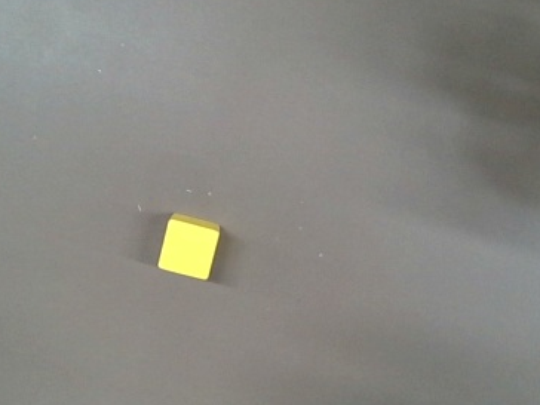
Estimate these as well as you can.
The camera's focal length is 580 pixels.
> Measure the width of the yellow block @ (189, 247) from the image. A rough figure will do. Reply in plain English.
Looks like 5 centimeters.
